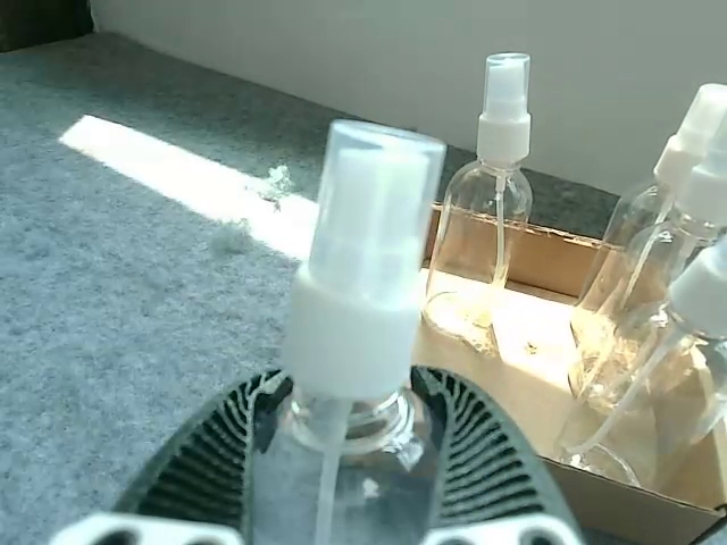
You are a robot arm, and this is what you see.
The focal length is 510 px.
Q: Let me know the depth of the bottle at pixel (353, 307). (Unit: cm)
A: 8.9 centimetres.
Q: Is the distance from the camera to pixel (51, 112) greater than the distance to pixel (255, 242)? True or false?
A: True.
Q: What's the z-distance of pixel (278, 47) from the camera? (Unit: cm)
A: 51.8 centimetres.
Q: Which one is farther, camera-wise: pixel (702, 38) or pixel (508, 128)?
A: Pixel (702, 38).
Q: How far is pixel (595, 172) from where the picture was taken? (Unit: cm)
A: 42.2 centimetres.
Q: In this picture, how far from the camera is pixel (304, 246)? (Unit: cm)
A: 33.6 centimetres.
Q: Q: distance between the bottle at pixel (353, 307) and pixel (304, 246)? (Unit: cm)
A: 25.3 centimetres.
